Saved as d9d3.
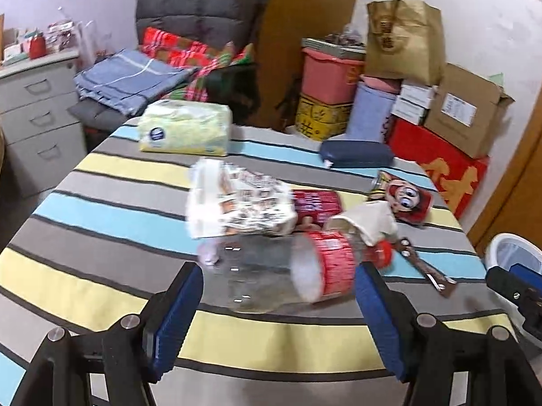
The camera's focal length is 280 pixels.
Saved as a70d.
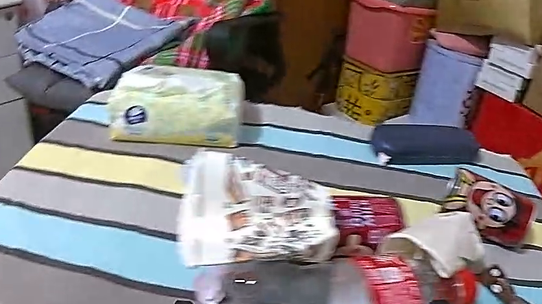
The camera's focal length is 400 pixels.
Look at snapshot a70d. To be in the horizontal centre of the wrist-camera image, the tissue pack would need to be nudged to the right.
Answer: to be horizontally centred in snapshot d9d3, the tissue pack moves right.
